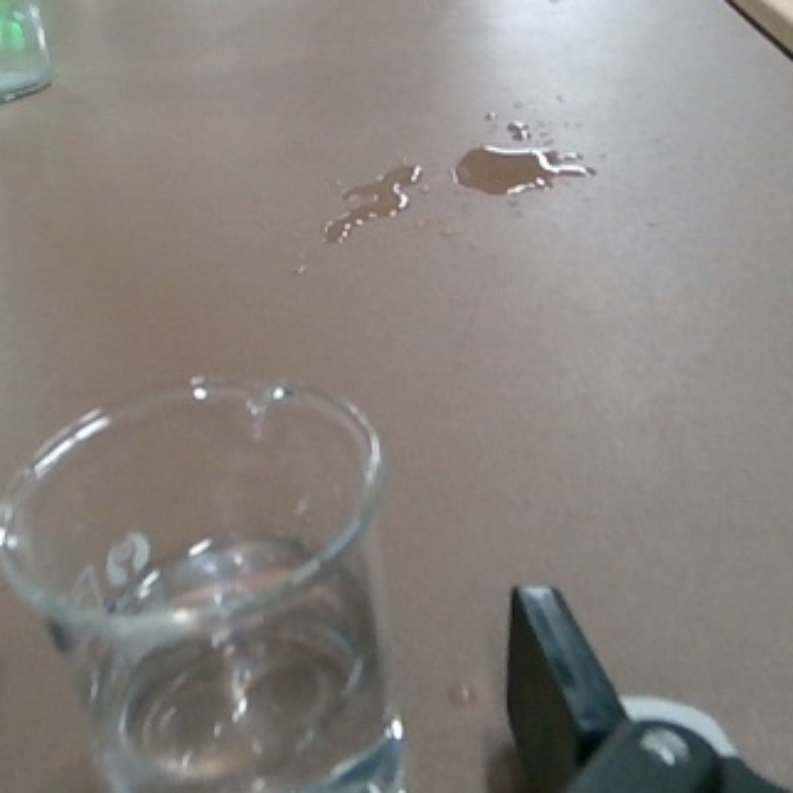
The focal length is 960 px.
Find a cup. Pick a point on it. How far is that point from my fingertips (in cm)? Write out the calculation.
Where the fingertips would meet: pixel (244, 605), depth ~ 16.4 cm
Cup: pixel (188, 538), depth ~ 19.8 cm
Forward = object depth - fingertip depth = 19.8 - 16.4 = 3.4 cm
Right of the fingertips ~ -1.4 cm
Down from the fingertips ~ -0.1 cm
Total distance = sqrt(forward**2 + right**2 + down**2) = sqrt(3.4**2 + (-1.4)**2 + (-0.1)**2) = 3.7 cm
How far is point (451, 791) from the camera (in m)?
0.140
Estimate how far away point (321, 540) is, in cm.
19.0
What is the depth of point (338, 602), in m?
0.171
